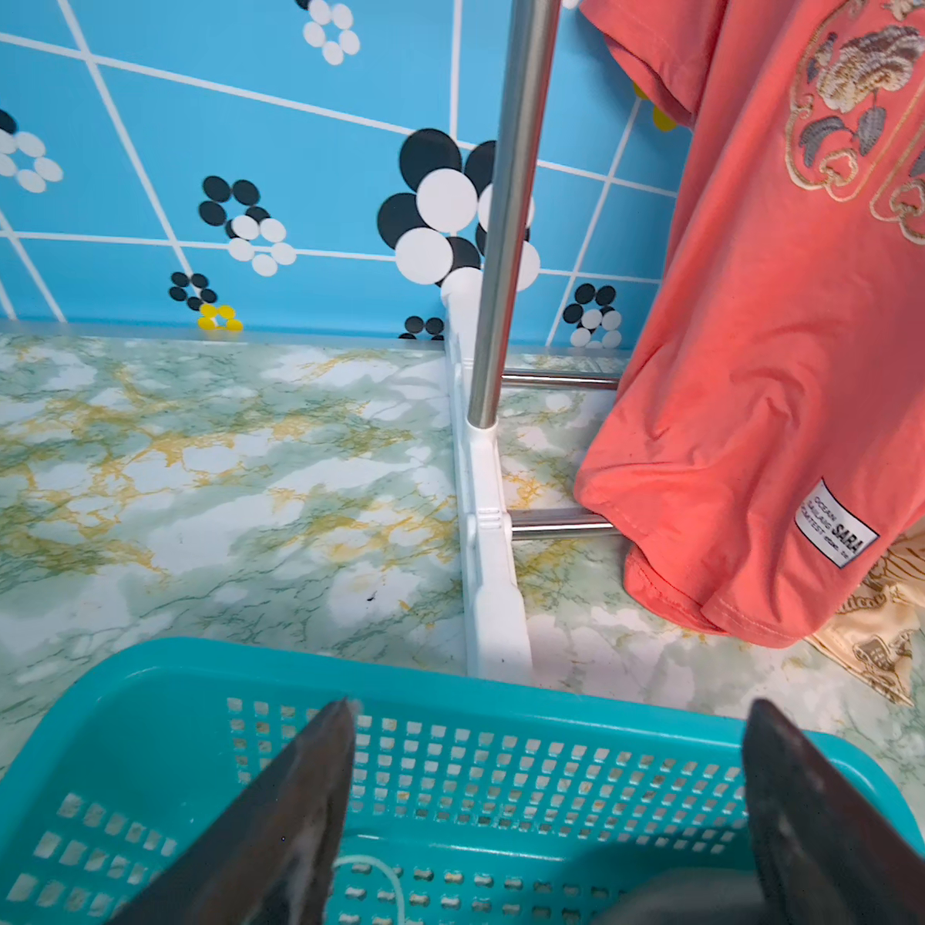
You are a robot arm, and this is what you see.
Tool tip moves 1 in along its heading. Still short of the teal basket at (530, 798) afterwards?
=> Yes.
